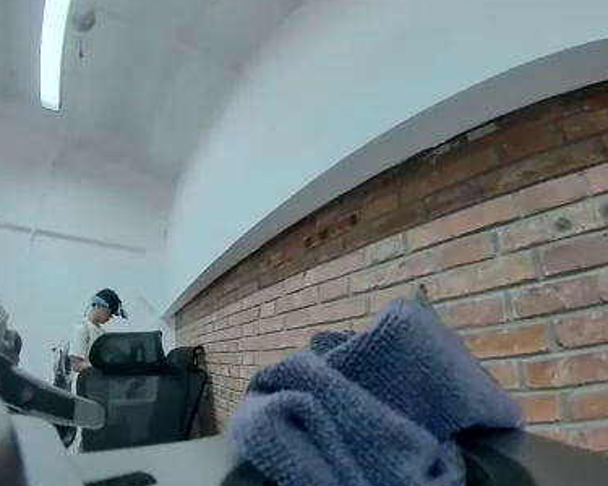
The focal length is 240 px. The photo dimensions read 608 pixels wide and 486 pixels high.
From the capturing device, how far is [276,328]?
851mm

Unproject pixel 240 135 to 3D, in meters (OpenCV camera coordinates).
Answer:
(-0.322, -0.523, 1.226)

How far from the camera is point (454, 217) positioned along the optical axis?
421 millimetres

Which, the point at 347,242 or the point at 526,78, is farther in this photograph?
the point at 347,242

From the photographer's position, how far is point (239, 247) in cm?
96.9

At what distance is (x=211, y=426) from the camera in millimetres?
1306

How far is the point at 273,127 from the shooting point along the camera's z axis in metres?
0.91

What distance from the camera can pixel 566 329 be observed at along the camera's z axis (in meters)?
0.21

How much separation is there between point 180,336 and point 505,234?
256.3 cm

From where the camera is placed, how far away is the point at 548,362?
218 millimetres

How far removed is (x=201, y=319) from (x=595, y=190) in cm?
194.1

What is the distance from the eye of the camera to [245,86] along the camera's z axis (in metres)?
1.54

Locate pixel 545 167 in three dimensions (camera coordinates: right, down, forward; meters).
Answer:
(0.404, -0.158, 0.295)

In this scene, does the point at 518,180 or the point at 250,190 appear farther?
the point at 250,190

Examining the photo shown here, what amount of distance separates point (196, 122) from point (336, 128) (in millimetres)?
2454

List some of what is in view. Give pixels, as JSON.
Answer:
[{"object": "blue folds", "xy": [365, 425]}]

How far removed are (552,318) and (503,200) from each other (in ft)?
0.75

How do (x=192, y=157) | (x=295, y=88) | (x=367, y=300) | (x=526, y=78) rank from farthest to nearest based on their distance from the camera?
(x=192, y=157)
(x=295, y=88)
(x=367, y=300)
(x=526, y=78)
